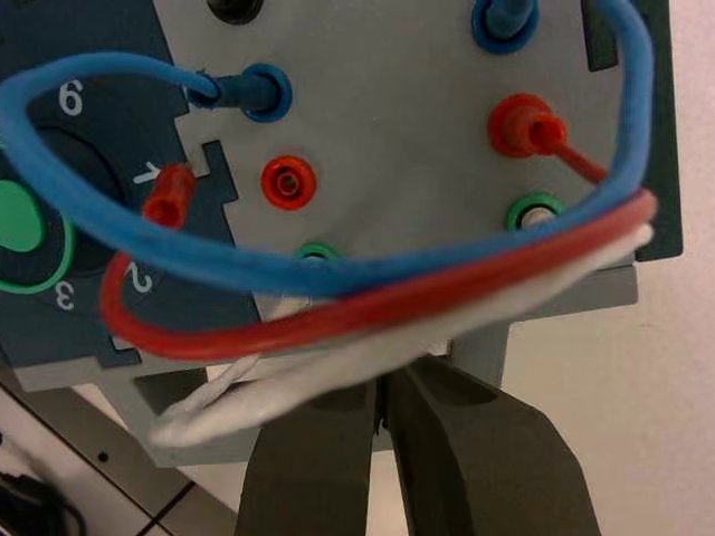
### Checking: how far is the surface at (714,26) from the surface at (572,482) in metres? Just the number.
0.178

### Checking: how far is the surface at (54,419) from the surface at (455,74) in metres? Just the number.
0.455

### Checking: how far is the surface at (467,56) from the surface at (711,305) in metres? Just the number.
0.166

